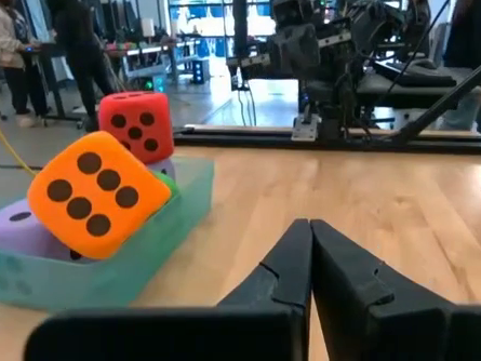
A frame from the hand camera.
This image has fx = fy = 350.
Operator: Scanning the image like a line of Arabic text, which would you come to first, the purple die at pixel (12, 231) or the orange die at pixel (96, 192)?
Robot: the orange die
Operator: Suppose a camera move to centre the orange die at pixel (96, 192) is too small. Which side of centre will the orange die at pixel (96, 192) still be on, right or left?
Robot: left
